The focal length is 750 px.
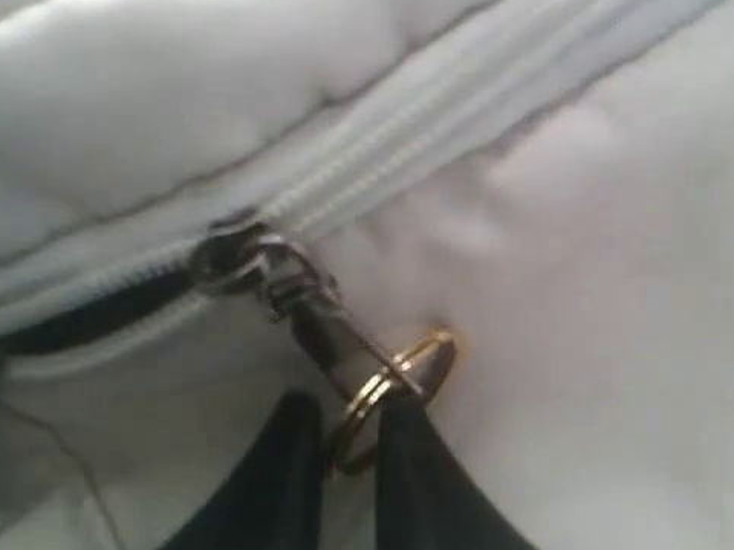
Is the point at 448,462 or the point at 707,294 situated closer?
the point at 448,462

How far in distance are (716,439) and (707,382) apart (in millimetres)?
10

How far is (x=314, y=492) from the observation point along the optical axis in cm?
9.5

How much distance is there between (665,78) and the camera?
0.140 metres

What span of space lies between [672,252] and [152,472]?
10.0 cm

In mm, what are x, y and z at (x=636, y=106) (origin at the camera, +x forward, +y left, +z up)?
(139, -49, 31)

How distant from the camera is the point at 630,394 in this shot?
0.449 feet

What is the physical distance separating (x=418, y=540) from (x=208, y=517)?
0.022 meters

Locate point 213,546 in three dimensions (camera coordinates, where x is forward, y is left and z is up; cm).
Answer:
(7.5, 1.5, -2.7)

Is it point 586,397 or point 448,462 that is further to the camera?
point 586,397

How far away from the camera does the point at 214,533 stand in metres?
0.078

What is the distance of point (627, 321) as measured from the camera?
0.452 feet

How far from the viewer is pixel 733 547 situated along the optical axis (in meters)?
0.139

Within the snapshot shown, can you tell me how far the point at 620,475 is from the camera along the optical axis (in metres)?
0.137

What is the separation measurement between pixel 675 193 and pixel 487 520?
0.277 feet

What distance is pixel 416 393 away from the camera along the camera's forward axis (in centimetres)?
12.3

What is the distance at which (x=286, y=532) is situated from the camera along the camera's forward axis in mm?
79

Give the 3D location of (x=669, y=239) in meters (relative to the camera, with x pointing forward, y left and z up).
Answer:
(0.142, -0.056, 0.007)
